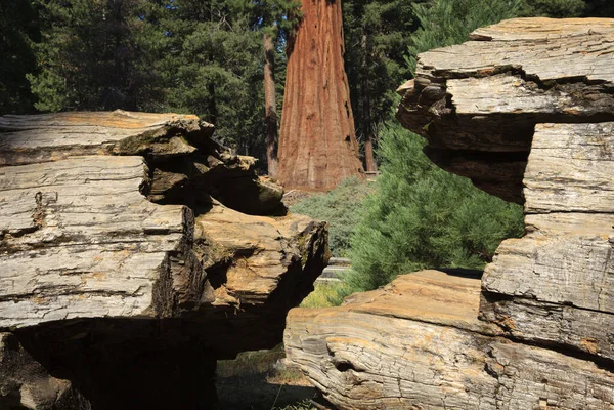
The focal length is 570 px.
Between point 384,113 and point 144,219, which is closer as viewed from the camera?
point 144,219

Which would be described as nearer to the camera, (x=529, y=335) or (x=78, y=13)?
(x=529, y=335)

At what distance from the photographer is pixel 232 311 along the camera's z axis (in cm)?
368

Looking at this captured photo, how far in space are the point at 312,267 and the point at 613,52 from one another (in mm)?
2558

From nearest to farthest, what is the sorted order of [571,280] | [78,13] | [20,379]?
[571,280], [20,379], [78,13]

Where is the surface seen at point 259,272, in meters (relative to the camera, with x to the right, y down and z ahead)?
(-0.31, 0.44, 3.74)

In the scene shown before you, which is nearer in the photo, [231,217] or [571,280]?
[571,280]

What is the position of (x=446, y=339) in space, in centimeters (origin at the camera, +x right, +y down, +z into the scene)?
(72, 69, 296)

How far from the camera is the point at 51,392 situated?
125 inches

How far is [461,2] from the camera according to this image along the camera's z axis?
6.50 m

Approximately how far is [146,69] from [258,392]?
54.4 ft

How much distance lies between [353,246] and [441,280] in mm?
3277

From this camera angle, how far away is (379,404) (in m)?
3.05

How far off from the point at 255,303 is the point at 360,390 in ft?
3.18

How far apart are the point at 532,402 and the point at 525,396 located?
0.13 ft

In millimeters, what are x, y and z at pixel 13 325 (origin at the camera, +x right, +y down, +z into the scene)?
(-1513, 620, 2959)

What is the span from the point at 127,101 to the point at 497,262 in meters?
18.1

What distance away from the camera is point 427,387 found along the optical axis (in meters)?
2.93

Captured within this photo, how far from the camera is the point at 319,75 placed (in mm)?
17891

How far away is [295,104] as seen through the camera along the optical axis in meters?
18.2

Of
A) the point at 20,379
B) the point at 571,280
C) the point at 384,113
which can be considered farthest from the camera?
the point at 384,113

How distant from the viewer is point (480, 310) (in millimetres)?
2887

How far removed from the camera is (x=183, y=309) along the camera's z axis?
3.22 m
